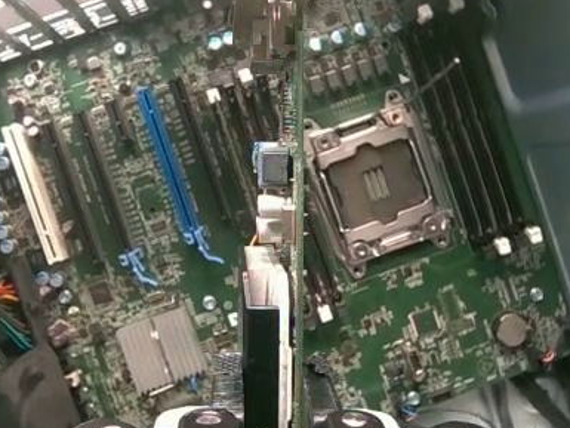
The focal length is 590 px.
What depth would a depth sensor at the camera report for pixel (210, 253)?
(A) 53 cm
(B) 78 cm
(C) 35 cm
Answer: (C) 35 cm
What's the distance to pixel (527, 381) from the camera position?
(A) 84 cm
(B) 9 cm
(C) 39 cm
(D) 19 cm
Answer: (C) 39 cm
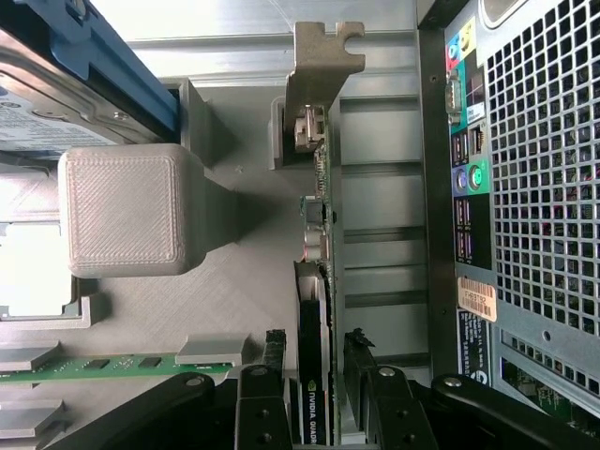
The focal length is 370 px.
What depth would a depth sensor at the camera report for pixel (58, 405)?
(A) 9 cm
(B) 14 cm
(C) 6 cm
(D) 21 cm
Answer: (D) 21 cm
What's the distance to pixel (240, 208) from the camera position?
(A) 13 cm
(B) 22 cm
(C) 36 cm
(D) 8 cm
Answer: (B) 22 cm
